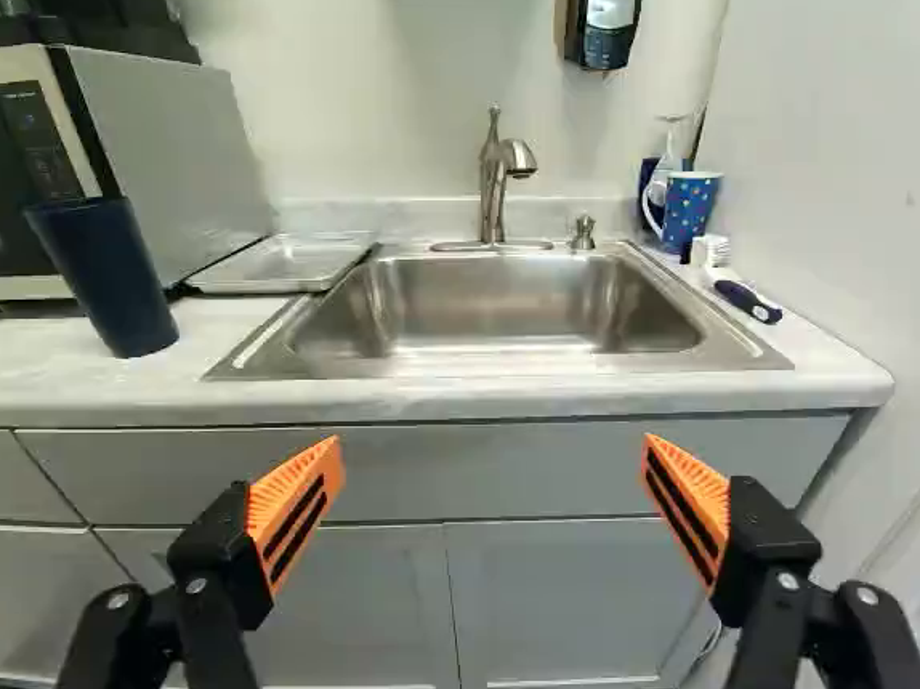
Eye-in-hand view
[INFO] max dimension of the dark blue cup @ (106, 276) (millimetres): 172
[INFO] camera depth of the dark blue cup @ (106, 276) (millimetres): 401
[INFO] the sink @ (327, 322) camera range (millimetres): 587
